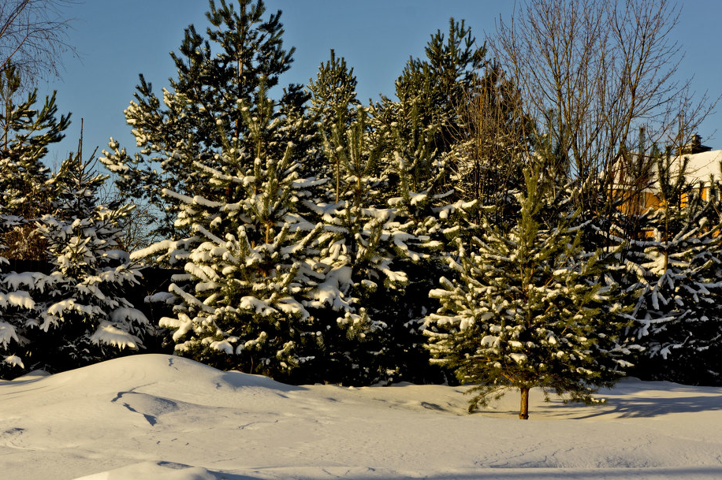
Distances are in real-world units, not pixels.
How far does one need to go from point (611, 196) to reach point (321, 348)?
10759mm

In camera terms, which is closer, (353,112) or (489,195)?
(489,195)

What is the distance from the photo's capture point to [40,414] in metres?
7.29

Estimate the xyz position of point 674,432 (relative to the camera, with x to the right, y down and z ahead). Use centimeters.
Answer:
(387, 237, 823)

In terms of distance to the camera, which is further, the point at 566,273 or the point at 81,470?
the point at 566,273

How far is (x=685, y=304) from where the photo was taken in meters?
16.0

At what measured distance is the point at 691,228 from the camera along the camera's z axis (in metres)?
16.4

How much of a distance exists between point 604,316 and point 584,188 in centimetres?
867

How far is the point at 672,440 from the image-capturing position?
7.67 m

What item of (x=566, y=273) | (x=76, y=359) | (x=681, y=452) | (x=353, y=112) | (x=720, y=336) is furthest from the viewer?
(x=353, y=112)

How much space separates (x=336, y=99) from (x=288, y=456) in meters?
20.2

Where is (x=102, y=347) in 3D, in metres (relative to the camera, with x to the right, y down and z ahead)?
(-5.08, 2.10, 12.50)

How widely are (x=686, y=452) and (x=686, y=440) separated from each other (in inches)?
28.8

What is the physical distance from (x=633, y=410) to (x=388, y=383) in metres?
4.31

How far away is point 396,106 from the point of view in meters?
23.1

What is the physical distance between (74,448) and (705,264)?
46.6 ft

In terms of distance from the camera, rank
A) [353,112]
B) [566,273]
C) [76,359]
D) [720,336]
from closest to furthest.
1. [566,273]
2. [76,359]
3. [720,336]
4. [353,112]

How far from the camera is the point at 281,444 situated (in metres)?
6.39

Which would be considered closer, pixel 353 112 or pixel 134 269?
pixel 134 269

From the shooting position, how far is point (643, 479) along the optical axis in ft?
17.2

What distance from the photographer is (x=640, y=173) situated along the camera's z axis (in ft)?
62.7

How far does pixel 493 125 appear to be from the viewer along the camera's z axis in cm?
1861

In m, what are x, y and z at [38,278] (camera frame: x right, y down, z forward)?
(-6.21, 0.74, 12.12)
